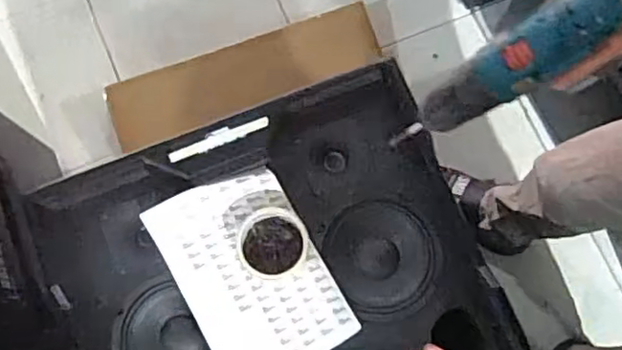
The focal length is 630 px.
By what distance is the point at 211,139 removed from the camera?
2.663ft

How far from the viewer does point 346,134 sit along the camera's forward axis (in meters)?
0.848

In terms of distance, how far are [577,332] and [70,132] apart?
113.5 centimetres

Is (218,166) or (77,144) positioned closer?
(218,166)

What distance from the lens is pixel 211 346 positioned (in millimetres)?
777

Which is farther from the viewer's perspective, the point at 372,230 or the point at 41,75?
the point at 41,75

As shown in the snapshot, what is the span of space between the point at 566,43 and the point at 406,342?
440mm

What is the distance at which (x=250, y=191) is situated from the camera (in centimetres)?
80.1

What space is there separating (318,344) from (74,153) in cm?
81.0

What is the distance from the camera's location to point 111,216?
0.821 meters

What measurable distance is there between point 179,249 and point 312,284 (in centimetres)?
17.5

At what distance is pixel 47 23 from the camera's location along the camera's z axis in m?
1.416

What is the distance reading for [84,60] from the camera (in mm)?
1392

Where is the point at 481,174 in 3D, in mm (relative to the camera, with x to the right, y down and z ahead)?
(377, -1, 1397)

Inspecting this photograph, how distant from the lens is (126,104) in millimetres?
1294

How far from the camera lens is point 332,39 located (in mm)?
1387

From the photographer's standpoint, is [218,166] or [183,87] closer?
[218,166]

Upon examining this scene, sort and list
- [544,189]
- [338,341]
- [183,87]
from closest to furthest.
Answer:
1. [338,341]
2. [544,189]
3. [183,87]

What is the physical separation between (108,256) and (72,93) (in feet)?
2.209

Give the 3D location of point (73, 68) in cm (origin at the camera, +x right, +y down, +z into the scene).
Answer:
(-52.2, -23.4, 138.9)

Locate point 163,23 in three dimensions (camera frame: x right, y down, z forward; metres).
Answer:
(-0.330, -0.338, 1.411)

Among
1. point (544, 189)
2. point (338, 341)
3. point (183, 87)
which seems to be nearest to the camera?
point (338, 341)

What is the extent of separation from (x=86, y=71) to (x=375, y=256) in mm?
872
